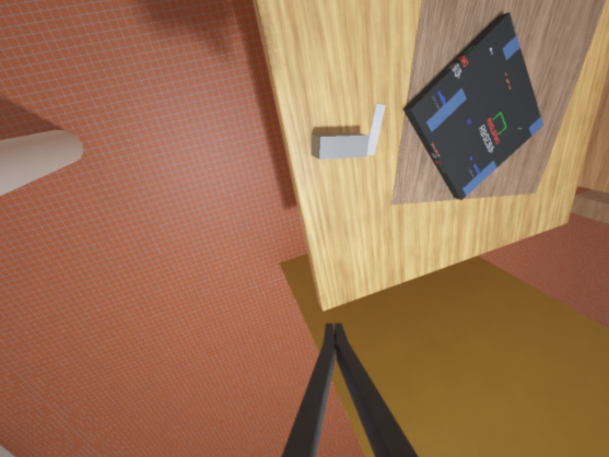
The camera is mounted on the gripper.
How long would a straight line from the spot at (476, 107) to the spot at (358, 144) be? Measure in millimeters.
About 212 mm
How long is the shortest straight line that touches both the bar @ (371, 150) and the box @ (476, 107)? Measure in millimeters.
About 31 mm
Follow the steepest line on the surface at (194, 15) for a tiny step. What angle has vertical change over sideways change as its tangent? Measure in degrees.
About 0°
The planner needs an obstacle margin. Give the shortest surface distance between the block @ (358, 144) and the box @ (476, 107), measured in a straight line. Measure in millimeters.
About 79 mm
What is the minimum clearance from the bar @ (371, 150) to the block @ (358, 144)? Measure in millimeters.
About 17 mm
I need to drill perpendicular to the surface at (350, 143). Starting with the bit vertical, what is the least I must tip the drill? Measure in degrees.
About 0°
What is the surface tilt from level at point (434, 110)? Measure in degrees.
About 0°
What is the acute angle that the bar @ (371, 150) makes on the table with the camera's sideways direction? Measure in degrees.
About 81°
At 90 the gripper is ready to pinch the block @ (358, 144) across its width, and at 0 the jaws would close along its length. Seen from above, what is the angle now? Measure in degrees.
About 1°
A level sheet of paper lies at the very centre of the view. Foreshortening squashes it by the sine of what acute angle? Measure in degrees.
About 62°
